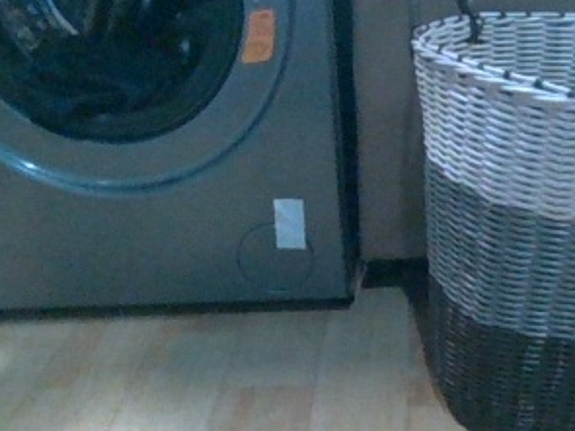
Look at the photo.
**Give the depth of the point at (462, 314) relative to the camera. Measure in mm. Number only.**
819

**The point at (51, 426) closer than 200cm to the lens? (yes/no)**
yes

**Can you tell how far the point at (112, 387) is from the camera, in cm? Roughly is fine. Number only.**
102

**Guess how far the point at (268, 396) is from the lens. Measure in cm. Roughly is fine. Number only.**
97

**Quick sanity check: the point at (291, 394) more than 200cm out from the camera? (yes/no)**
no

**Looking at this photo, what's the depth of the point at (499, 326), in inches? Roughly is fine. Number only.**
31

